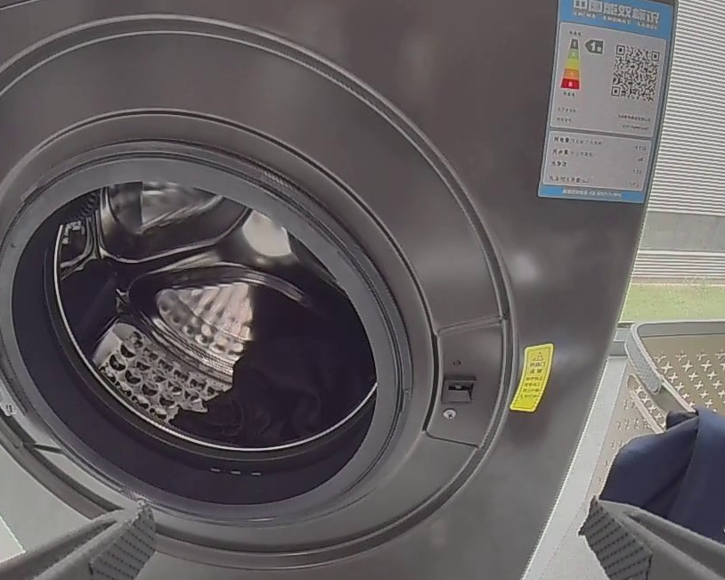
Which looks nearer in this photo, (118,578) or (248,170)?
(118,578)

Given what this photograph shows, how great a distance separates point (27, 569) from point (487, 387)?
280 mm

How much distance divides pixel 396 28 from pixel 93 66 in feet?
0.55

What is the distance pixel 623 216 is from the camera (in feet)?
0.80

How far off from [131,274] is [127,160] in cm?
41.4

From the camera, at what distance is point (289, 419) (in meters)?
0.48

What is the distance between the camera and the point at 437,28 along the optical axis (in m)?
0.20

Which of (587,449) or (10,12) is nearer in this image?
(10,12)

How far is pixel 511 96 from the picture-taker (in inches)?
8.52

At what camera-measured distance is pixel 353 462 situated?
34.3cm

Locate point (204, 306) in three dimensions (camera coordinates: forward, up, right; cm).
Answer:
(60.4, -2.2, -21.2)

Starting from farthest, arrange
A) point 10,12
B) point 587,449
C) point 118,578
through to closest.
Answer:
point 587,449 → point 10,12 → point 118,578

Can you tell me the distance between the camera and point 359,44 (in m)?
0.21

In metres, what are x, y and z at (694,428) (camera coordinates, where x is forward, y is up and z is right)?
(0.408, -0.145, 0.344)

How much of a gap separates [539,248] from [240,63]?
191 mm

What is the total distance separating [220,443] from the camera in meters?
0.45

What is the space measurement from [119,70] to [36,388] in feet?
0.88

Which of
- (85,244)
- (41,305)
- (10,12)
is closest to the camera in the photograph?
(10,12)

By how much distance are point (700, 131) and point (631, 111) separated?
1033mm

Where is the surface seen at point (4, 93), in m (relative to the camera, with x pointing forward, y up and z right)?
(0.226, 0.119, -0.220)

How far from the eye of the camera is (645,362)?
0.53 metres

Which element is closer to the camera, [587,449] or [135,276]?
[135,276]

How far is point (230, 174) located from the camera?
24.5 centimetres
